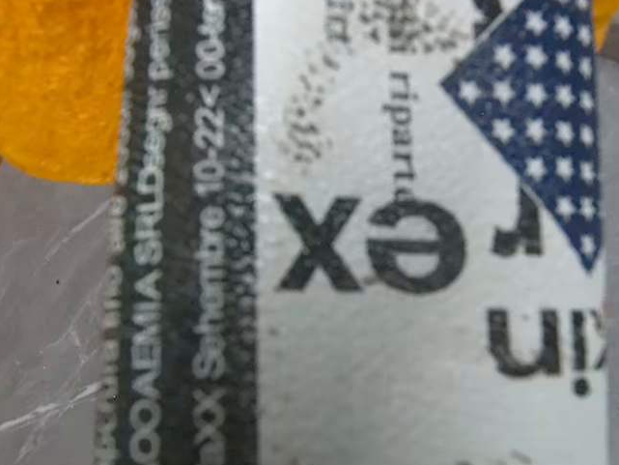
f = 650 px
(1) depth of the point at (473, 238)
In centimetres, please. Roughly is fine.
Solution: 7 centimetres, roughly.
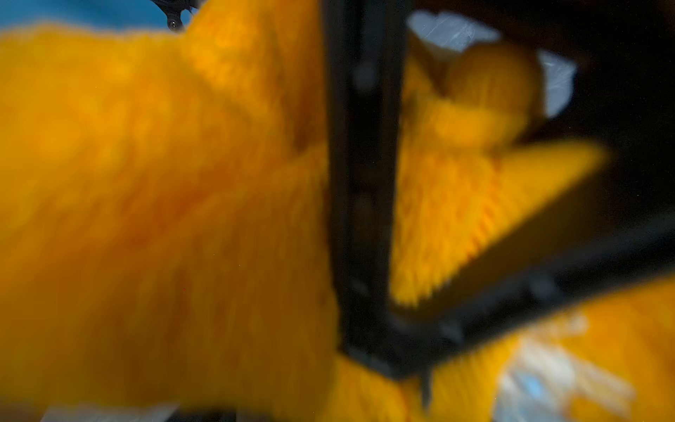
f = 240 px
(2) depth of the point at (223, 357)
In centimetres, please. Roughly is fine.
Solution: 5 centimetres, roughly.
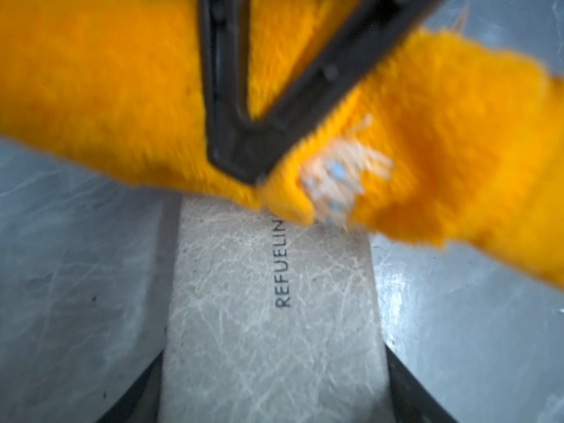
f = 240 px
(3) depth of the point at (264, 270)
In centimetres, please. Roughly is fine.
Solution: 8 centimetres, roughly.
